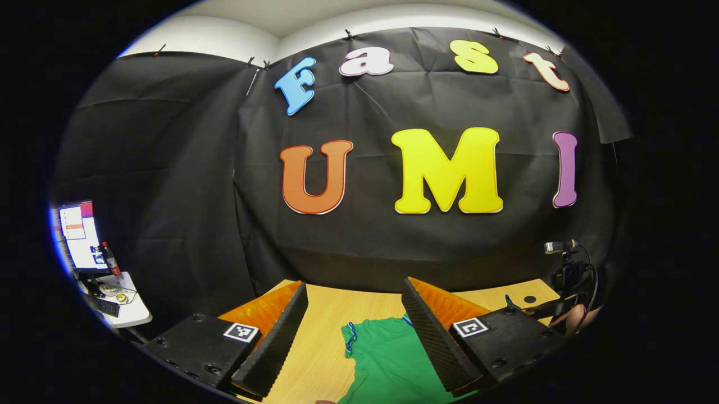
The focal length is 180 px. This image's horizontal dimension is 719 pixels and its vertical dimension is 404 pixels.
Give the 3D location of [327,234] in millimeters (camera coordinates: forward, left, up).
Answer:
(588, 102, -112)

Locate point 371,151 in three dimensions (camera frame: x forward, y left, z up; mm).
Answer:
(533, -41, 186)

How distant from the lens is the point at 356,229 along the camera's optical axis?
1.857ft

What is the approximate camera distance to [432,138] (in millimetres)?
476

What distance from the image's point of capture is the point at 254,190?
648mm

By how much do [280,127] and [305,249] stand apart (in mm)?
557

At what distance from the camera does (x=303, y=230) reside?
1.996 feet

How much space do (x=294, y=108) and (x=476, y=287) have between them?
3.478ft

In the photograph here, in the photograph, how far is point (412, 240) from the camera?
528 millimetres

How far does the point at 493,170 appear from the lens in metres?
0.429

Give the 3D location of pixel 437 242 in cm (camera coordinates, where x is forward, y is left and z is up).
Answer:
(50.6, -24.5, -13.3)

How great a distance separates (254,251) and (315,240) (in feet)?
1.116

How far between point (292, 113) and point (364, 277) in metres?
0.766

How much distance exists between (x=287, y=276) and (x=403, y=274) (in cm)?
47.9

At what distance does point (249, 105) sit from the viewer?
626 millimetres

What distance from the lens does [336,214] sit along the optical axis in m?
0.574

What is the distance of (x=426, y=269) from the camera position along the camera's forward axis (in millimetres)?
523

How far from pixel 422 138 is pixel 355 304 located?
629 millimetres

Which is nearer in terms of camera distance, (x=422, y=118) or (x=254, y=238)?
(x=422, y=118)
